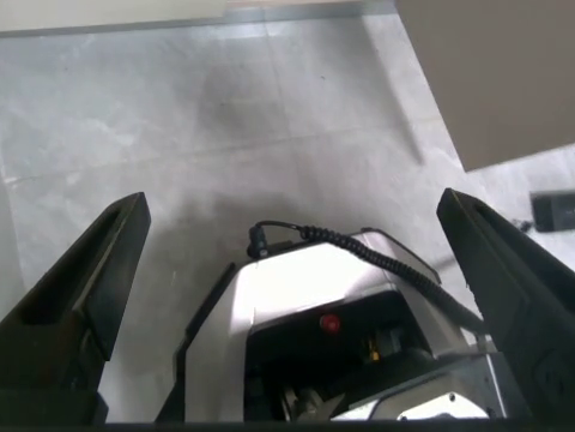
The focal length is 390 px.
1. Tell me the distance from the viewpoint to the spot at pixel (x=453, y=127). Measure in mm. Use a full sentence.
The range from the camera to the spot at pixel (x=453, y=127) is 837 millimetres.
2. Find out if the spot at pixel (x=300, y=118) is farther than 1700 millimetres from the camera
Reply YES or NO.
NO
3. Find the distance between the spot at pixel (x=262, y=394) and the camera. Measure in mm. Use a full sentence.
The spot at pixel (x=262, y=394) is at a depth of 576 millimetres.
4. Relative to the camera, is the spot at pixel (x=431, y=232) farther off than the spot at pixel (x=213, y=217)? Reply YES or NO.
YES
5. camera to the spot at pixel (x=228, y=292) distance pls
Measure in mm. Use a full sentence.
The distance from the camera to the spot at pixel (x=228, y=292) is 542 millimetres.
